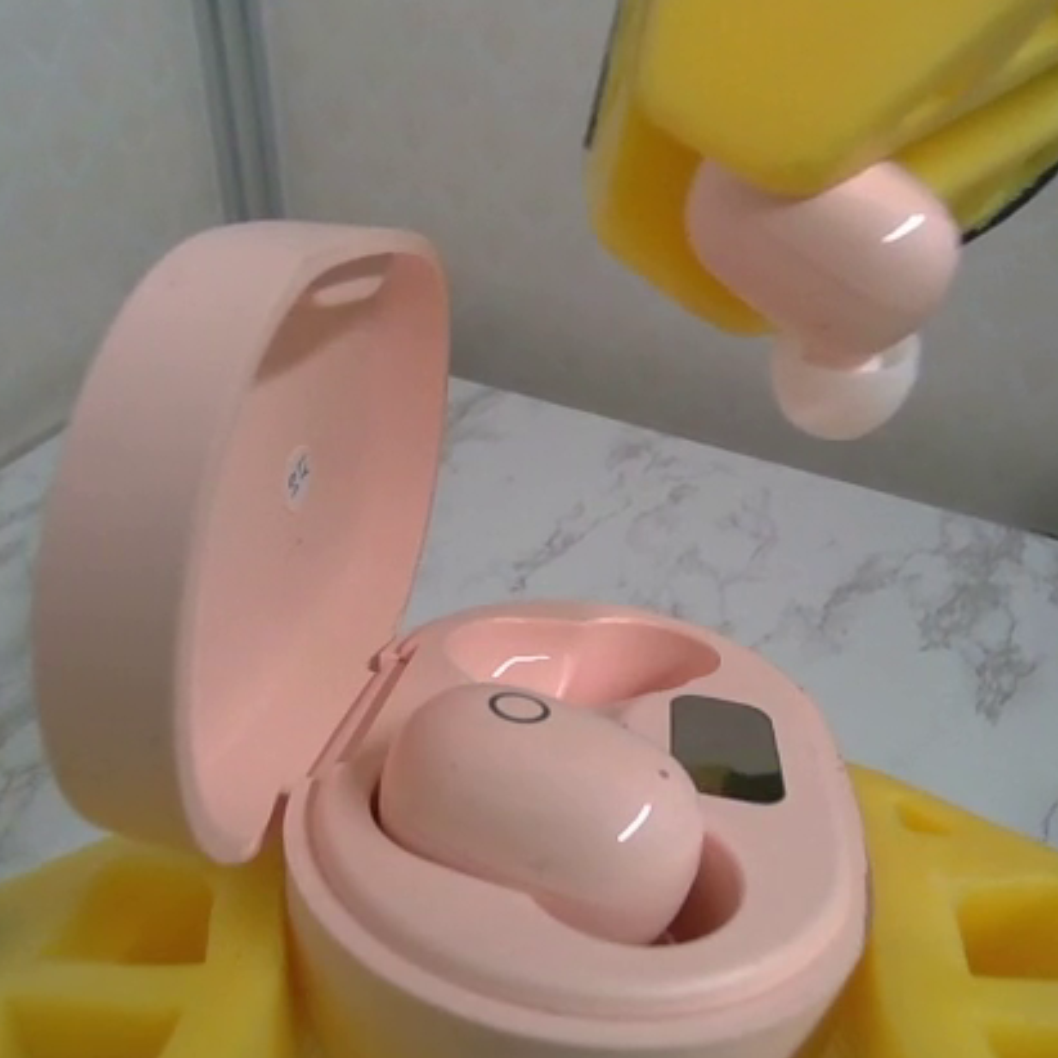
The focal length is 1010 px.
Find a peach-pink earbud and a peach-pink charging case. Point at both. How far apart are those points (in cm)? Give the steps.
Peach-pink earbud: at (521, 791), depth ≈ 5.8 cm
Peach-pink charging case: at (230, 675), depth ≈ 6.9 cm
Offset in the image plane ≈ 2.1 cm
Depth offset = 6.9 − 5.8 = 1.1 cm
Straight-line distance = √(offset in the image plane² + depth offset²) = √(2.1² + 1.1²) = 2.4 cm
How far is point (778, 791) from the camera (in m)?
0.070
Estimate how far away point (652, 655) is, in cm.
9.8
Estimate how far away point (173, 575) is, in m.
0.048
